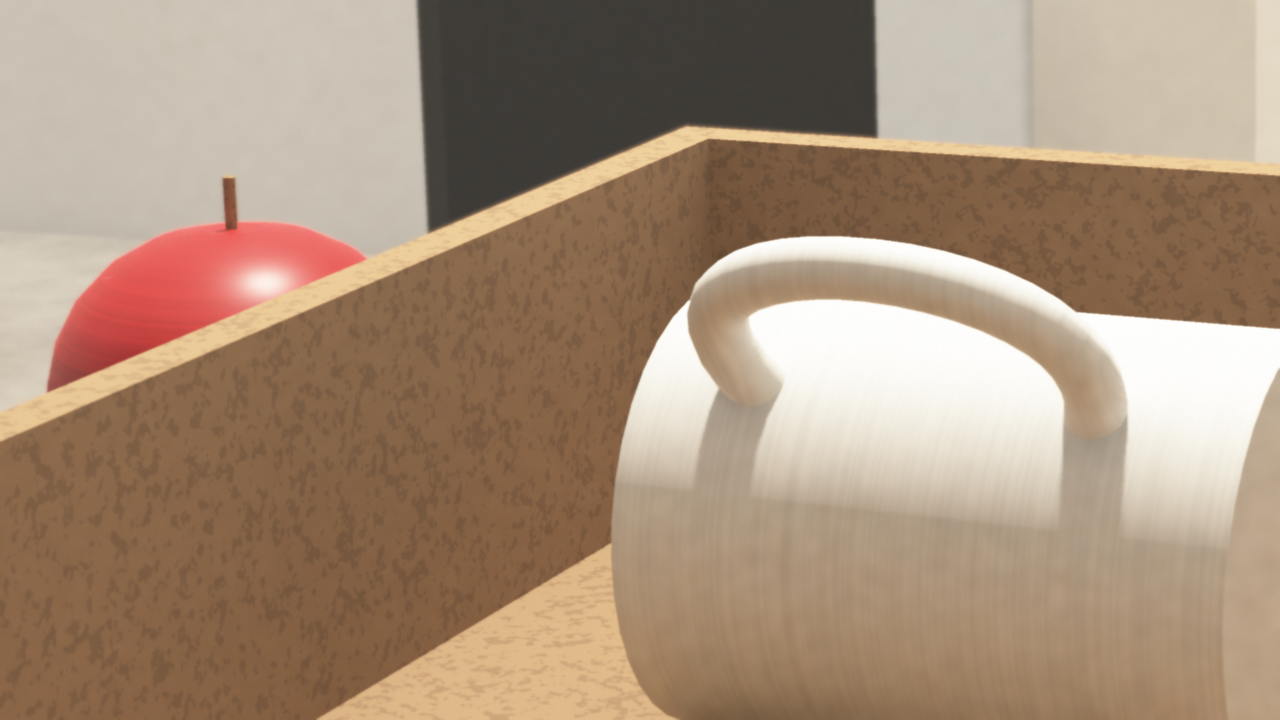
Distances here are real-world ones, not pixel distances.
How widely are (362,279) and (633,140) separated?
2.796 m

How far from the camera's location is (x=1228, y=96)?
3177 millimetres

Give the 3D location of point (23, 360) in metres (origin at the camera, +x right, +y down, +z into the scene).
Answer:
(-0.622, 0.001, 3.997)

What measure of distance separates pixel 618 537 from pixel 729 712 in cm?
3.7

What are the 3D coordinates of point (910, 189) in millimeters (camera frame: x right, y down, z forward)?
(54, -34, 788)

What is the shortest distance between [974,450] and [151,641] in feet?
0.447

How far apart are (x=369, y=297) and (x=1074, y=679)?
151 mm

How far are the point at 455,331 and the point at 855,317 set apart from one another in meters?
0.100

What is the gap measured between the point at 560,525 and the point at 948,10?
3356 millimetres

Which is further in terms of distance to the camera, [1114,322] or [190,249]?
[190,249]

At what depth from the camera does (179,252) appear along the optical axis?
2.467 feet

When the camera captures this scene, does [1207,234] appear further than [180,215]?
No

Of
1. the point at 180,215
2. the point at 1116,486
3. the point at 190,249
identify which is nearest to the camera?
the point at 1116,486

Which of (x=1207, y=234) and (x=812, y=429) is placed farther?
(x=1207, y=234)

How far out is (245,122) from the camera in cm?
443.8

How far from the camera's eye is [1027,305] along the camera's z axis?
0.594m

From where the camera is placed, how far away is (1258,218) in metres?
0.756

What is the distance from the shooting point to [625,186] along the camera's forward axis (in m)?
0.775

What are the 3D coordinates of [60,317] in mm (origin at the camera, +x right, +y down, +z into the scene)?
(-610, -45, 4172)

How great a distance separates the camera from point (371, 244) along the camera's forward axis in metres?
4.412

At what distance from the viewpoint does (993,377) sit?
0.624m

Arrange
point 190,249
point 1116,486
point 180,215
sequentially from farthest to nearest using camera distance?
point 180,215 → point 190,249 → point 1116,486

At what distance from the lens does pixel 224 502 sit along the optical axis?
0.654 metres
